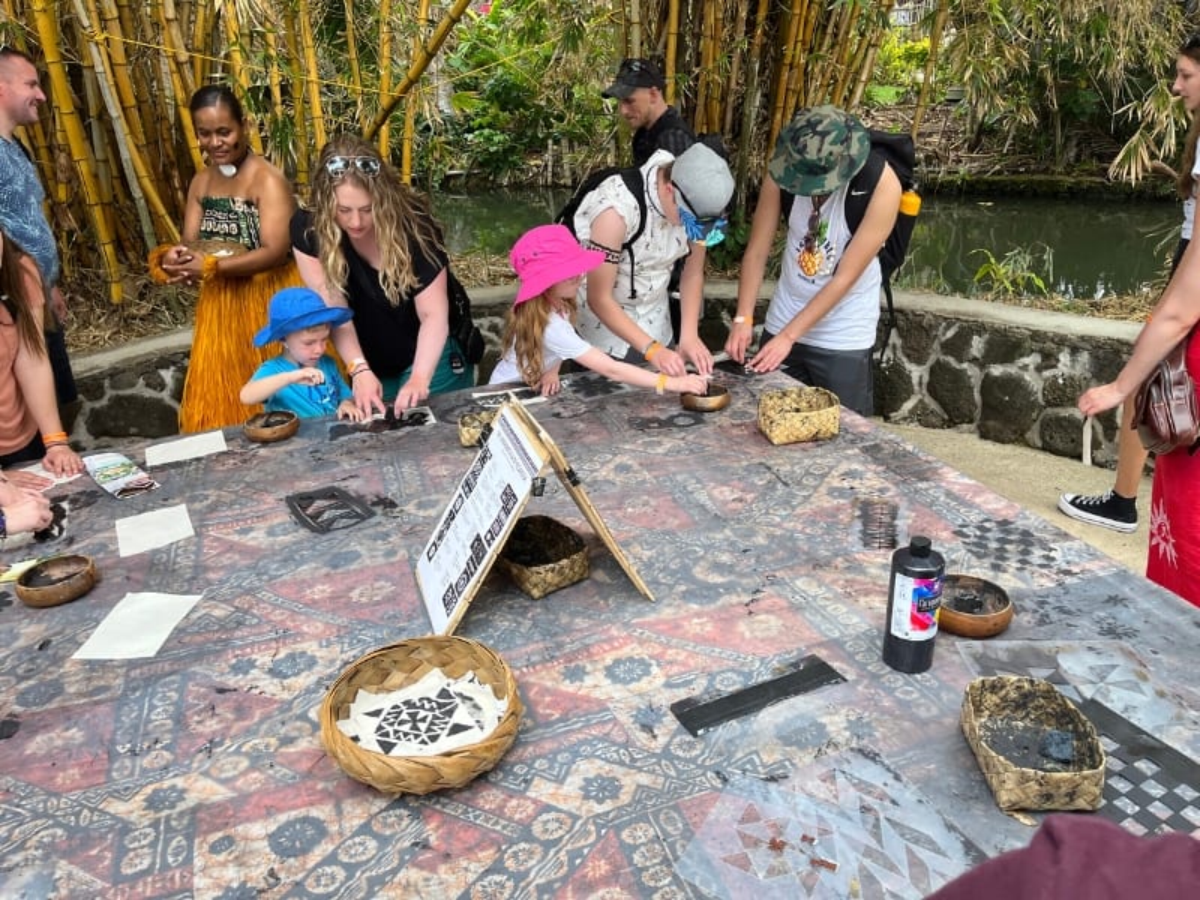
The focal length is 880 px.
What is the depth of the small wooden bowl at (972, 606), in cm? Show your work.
Endpoints: (939, 610), (1013, 610)
Actual size ≈ 13.2 cm
Size in pixels = 1013 - 939 = 74 px
Distance from the camera = focal length * actual size / size in pixels = 880 * 13.2 / 74 = 157.0 cm
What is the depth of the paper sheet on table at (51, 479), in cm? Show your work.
Endpoints: (14, 472), (81, 476)
Actual size ≈ 18.0 cm
Size in pixels = sqrt((81 - 14)^2 + (476 - 472)^2) = 67 px
Distance from the camera = focal length * actual size / size in pixels = 880 * 18.0 / 67 = 236.4 cm
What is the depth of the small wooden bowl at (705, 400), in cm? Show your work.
Endpoints: (683, 408), (729, 391)
Actual size ≈ 14.7 cm
Size in pixels = sqrt((729 - 683)^2 + (408 - 391)^2) = 49 px
Distance from the camera = focal length * actual size / size in pixels = 880 * 14.7 / 49 = 264.0 cm
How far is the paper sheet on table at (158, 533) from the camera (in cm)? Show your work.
Endpoints: (116, 540), (191, 521)
Actual size ≈ 18.0 cm
Size in pixels = sqrt((191 - 116)^2 + (540 - 521)^2) = 77 px
Distance from the camera = focal length * actual size / size in pixels = 880 * 18.0 / 77 = 205.7 cm
